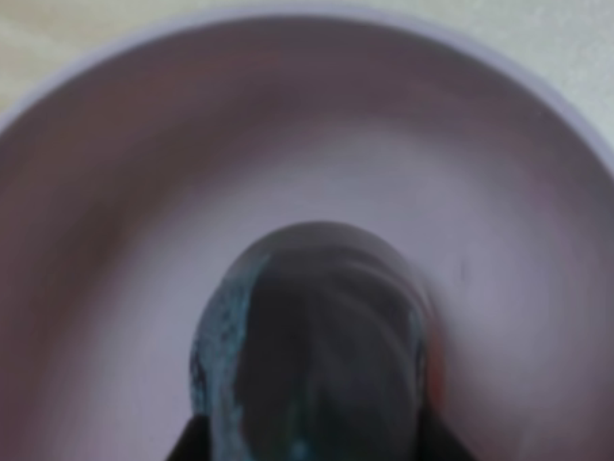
From where this photo was taken, how far away is the spot at x=206, y=293 in centimeters?
Answer: 21.3 centimeters
Say which is more distant from the camera: the spot at x=122, y=387 or the spot at x=513, y=136.
Answer: The spot at x=122, y=387
Distance of the spot at x=144, y=156 from the lens in centimeters?
Answer: 18.8 centimeters
What depth does the camera see the spot at x=435, y=160 at in centimeters?
Answer: 19.6 centimeters
Please give distance of the spot at x=206, y=293 from the spot at x=144, y=156. I need it in centimeters.
Answer: 4.3 centimeters
how far between the spot at x=503, y=49 and the spot at x=439, y=373
I need it in centimeters.
Answer: 8.5 centimeters
From where this photo was taken, how far away is the spot at x=439, y=373 in centimeters?
Answer: 21.3 centimeters
